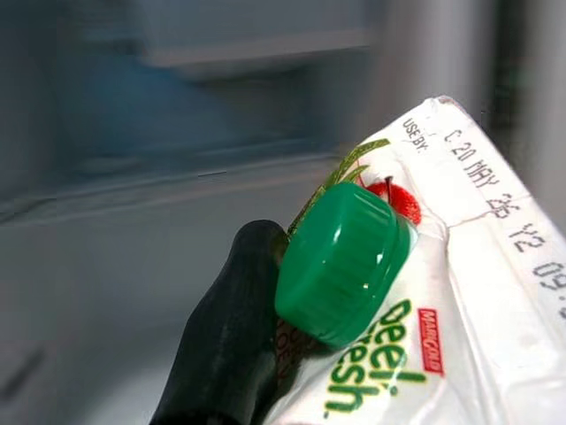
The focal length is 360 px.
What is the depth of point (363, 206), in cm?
6.2
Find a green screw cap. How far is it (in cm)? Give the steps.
Position in the image: (348, 248)
Opposite edges: (302, 330), (378, 197)
Apparent size = √((378 - 302)² + (330 - 197)²) = 153 px
Actual size ≈ 2.7 cm
Distance from the camera = focal length × actual size / apparent size = 360 × 2.7 / 153 = 6.4 cm
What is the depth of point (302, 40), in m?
0.266
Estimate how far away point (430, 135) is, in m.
0.079
